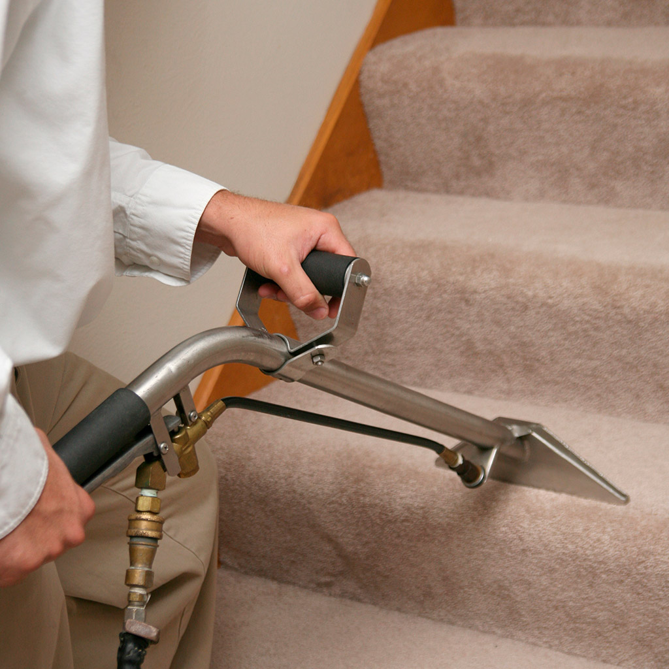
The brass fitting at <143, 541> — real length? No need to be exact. 0.15 m end to end.
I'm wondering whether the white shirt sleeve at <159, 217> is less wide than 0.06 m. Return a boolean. False
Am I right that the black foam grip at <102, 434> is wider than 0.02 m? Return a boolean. True
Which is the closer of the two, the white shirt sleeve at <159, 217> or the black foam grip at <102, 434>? The nearer one is the black foam grip.
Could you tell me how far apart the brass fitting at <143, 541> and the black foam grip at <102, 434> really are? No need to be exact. Close to 0.11 m.
